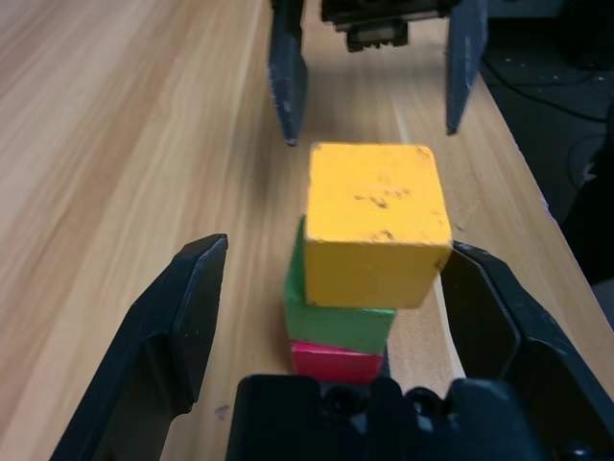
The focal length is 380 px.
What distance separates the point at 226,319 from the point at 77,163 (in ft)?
0.646

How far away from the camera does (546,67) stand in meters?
1.759

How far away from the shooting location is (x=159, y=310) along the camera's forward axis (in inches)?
3.20

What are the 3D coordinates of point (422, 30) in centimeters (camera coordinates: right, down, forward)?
(13.4, -23.7, 43.3)

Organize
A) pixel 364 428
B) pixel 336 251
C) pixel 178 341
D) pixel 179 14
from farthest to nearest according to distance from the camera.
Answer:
pixel 179 14 → pixel 336 251 → pixel 178 341 → pixel 364 428

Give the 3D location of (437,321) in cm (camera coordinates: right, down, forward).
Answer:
(7.4, 4.9, 21.1)

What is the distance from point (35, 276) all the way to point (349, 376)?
8.06 inches

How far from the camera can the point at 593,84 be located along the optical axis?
1655 millimetres

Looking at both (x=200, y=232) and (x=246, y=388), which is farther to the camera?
(x=200, y=232)

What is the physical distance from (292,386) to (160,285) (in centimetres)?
4.4

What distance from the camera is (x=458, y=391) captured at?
62 millimetres

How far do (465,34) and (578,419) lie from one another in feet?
0.531

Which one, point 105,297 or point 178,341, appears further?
point 105,297

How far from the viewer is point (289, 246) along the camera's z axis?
9.68 inches

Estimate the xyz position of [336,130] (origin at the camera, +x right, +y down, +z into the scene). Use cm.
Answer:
(2.5, -8.9, 32.2)

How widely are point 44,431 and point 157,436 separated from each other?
147 millimetres

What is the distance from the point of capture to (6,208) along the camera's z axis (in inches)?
10.72

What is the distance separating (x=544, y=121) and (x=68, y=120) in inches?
67.46

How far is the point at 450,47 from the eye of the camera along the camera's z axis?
171mm

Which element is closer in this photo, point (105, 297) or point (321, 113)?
point (105, 297)

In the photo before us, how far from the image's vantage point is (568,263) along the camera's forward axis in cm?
23.2

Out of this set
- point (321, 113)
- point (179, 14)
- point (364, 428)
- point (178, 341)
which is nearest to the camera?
point (364, 428)

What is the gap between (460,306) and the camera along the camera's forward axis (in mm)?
106
